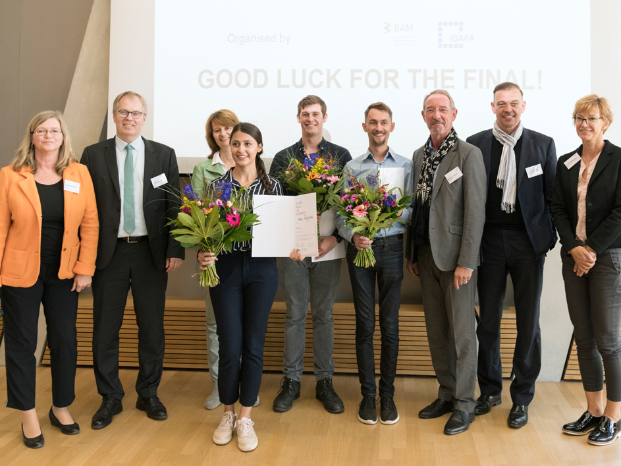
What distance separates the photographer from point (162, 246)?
9.81ft

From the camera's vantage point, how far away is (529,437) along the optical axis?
2.75 m

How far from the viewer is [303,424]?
9.60ft

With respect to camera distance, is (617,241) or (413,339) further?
(413,339)

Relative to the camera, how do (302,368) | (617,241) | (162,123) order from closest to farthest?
(617,241), (302,368), (162,123)

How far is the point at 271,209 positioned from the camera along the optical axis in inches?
103

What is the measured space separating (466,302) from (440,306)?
200mm

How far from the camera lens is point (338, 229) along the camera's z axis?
3.04m

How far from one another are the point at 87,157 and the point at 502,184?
258cm

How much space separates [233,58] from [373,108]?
1561 mm

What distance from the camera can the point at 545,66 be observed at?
12.1ft

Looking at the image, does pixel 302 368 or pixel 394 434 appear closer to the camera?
pixel 394 434

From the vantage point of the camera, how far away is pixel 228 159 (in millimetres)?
3224

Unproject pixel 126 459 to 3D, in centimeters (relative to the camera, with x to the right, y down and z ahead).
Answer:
(-97, 119, 251)

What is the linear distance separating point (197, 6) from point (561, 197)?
10.3 feet

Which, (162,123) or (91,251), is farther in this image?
(162,123)

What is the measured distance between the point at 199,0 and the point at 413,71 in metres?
1.85

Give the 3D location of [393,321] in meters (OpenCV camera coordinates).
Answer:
(0.52, 0.56, 2.98)

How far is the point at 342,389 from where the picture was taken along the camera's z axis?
11.5 ft

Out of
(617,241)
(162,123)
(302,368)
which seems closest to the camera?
(617,241)

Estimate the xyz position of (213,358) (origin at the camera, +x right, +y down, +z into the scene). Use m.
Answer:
(-0.67, 0.87, 3.29)

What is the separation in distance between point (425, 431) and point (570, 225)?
1.48m

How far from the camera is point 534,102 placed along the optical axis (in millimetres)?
3707
